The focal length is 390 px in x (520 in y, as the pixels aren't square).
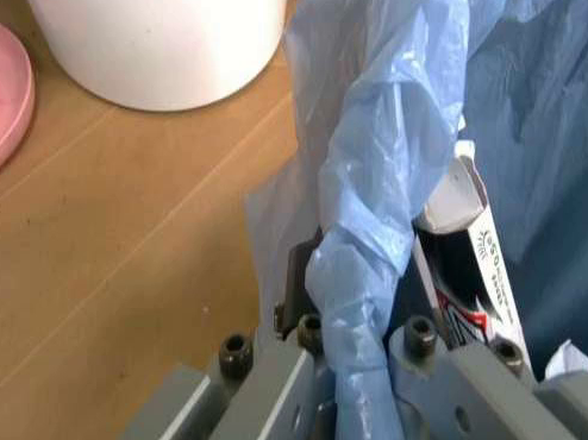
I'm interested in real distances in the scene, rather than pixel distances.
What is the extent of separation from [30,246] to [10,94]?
0.144 meters

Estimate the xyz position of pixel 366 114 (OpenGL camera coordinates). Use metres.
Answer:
(0.018, 0.019, -0.095)

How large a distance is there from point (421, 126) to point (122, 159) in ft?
1.443

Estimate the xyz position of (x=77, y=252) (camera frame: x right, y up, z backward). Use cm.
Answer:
(-22.8, -2.6, -41.6)

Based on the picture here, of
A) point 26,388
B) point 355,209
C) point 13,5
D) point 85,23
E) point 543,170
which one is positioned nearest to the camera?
point 355,209

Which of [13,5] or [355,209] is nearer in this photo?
[355,209]

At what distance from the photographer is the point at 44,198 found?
43.6 centimetres

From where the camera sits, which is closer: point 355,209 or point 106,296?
point 355,209

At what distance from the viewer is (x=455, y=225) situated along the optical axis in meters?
0.146

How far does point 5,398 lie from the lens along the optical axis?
0.356m

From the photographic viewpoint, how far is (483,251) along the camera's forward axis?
0.147 meters

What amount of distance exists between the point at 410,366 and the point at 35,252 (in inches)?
17.24

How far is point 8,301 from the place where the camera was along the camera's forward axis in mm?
390

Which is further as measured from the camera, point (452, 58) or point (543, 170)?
point (543, 170)

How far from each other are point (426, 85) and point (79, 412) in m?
0.384

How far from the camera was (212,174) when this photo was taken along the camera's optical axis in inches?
18.60

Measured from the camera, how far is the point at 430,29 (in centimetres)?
9.4

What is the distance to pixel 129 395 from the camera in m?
0.366

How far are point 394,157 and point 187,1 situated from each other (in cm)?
36.8

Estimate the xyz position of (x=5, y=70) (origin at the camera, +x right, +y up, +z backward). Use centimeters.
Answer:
(-33.6, 13.1, -46.6)

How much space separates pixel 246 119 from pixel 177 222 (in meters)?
0.141

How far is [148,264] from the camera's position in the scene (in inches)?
16.47

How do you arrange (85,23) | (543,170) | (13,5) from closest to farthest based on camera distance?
(543,170)
(85,23)
(13,5)
